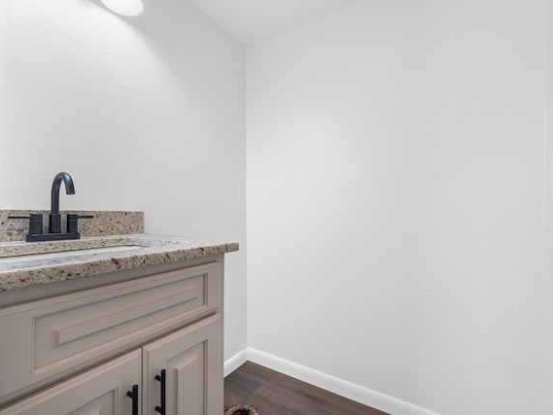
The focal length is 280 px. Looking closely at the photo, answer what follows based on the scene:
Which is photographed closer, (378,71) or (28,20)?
(28,20)

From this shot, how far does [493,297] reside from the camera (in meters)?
1.28

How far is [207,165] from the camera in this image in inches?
68.5

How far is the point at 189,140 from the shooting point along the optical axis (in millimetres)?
1621

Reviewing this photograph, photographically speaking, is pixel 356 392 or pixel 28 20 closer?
pixel 28 20

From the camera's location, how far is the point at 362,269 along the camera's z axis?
5.31 ft

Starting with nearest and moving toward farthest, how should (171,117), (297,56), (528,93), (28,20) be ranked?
(28,20), (528,93), (171,117), (297,56)

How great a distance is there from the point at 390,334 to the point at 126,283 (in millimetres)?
1393

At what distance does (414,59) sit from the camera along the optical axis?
1.45 metres

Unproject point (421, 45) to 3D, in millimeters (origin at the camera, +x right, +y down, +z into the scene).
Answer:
(740, -829, 1430)

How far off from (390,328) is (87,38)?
199 centimetres

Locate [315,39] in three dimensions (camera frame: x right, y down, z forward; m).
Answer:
(0.24, -1.06, 1.76)

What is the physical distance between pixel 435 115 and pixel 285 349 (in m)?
1.66

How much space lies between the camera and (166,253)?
759 mm

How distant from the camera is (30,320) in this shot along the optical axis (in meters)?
0.54

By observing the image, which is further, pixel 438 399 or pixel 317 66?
pixel 317 66

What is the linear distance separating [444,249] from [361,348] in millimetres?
734

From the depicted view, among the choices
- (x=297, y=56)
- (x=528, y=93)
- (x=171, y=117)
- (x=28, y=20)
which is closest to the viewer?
(x=28, y=20)

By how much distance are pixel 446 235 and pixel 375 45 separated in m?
1.10

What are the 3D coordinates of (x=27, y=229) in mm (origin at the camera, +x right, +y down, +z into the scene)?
(-872, 78, 989)

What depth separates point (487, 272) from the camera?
1291mm

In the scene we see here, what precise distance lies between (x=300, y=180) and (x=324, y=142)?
277mm

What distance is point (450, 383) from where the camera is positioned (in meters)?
1.37
